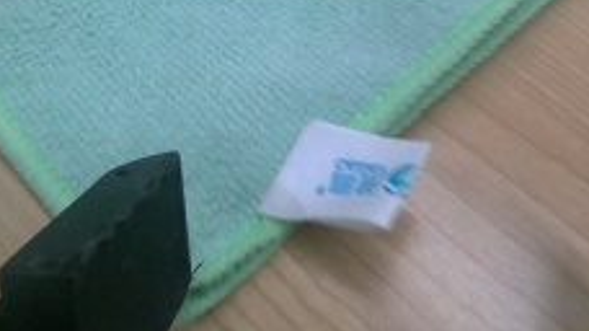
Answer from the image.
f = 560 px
The small white tag near (350, 171) is roughly 0.019 meters across.
